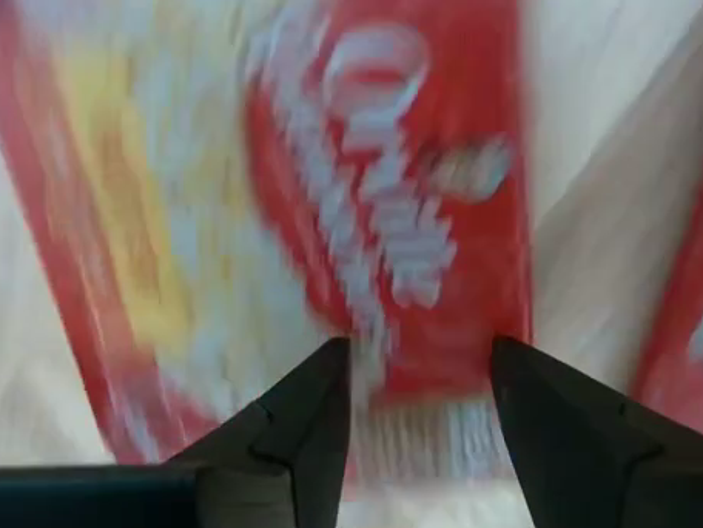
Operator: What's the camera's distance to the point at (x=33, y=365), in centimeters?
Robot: 14.6 cm
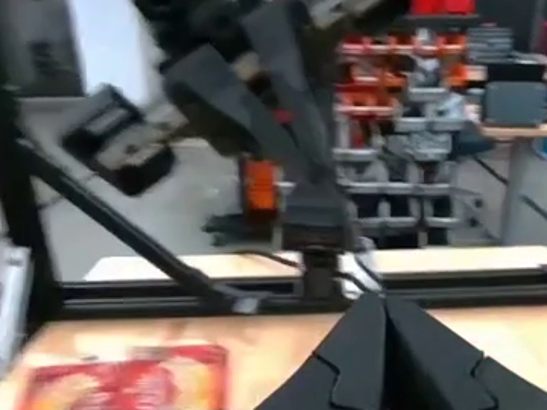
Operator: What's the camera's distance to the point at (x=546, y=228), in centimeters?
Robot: 272.8 cm
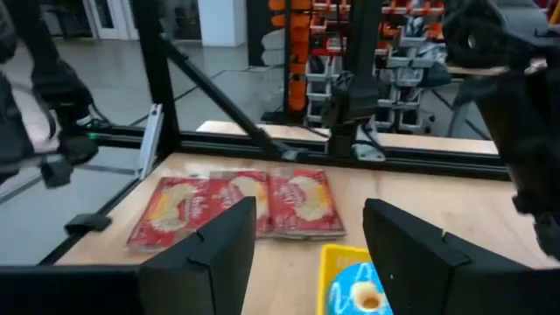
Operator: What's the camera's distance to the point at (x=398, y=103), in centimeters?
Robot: 199.1 cm
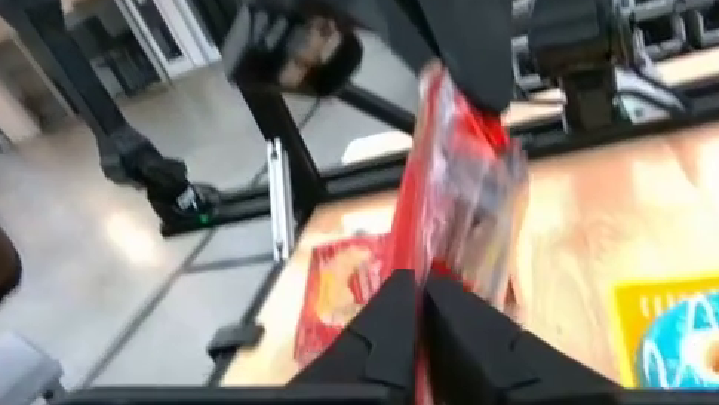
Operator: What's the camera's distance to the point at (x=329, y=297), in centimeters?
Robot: 44.9 cm
